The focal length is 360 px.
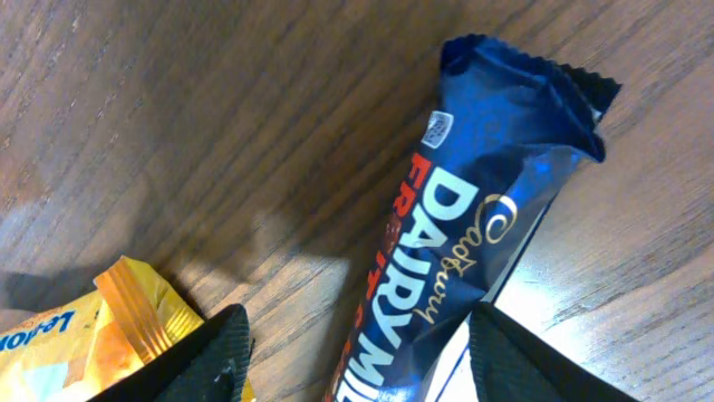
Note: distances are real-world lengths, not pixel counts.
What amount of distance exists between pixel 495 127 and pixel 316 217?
0.052 metres

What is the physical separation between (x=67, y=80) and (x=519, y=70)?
0.111 metres

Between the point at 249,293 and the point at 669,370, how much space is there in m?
0.125

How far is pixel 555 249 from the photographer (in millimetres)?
95

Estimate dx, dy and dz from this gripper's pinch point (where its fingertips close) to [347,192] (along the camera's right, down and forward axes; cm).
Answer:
(-0.1, -3.7, 0.2)

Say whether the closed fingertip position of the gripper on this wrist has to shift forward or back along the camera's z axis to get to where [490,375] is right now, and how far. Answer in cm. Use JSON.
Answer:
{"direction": "back", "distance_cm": 1.8}

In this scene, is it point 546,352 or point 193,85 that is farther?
point 193,85

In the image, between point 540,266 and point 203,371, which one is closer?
point 203,371

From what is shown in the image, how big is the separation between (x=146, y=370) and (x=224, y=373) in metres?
0.023

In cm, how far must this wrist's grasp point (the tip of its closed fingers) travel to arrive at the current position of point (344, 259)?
2.0

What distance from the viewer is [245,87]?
3.56 inches

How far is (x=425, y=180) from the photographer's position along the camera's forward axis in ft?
0.245

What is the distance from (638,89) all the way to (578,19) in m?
0.021

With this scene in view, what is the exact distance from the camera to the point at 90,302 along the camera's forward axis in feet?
0.349

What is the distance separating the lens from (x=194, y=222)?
0.105 meters

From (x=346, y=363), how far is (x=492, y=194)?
5.4 cm

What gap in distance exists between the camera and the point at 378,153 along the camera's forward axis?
0.092 metres

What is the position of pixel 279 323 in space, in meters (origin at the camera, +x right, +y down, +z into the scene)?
(-0.023, 0.039, 0.113)

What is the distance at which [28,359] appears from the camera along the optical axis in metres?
0.098

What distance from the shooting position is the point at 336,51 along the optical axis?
0.280 feet

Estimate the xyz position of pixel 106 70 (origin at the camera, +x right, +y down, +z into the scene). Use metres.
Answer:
(-0.064, -0.033, 0.093)

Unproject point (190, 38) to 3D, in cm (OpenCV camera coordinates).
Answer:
(-4.0, -3.9, 8.8)

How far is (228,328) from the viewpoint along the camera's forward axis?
0.271 ft

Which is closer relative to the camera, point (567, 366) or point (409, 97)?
point (567, 366)

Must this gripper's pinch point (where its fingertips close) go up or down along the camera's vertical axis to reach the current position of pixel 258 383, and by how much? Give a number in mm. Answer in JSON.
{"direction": "down", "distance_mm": 28}
